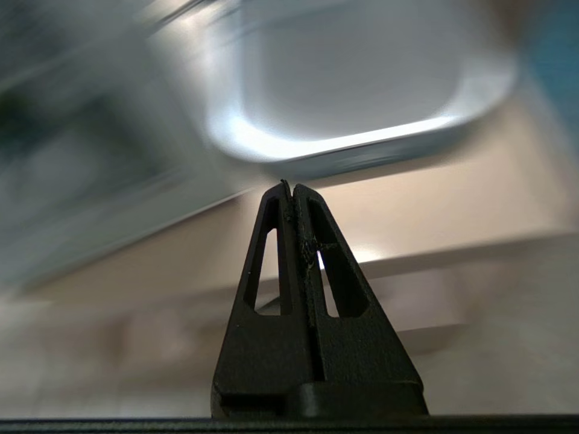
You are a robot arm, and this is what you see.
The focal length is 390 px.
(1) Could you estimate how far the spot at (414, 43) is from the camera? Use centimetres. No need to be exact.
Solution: Roughly 62 cm.
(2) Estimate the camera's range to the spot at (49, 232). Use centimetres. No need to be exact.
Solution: I'd estimate 47 cm.
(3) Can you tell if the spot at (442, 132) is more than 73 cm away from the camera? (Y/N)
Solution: N
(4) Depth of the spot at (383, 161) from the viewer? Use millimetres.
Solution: Somewhere near 509 mm.
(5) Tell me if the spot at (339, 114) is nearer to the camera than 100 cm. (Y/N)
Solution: Y
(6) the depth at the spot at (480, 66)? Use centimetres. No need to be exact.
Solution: The camera is 57 cm from the spot at (480, 66).
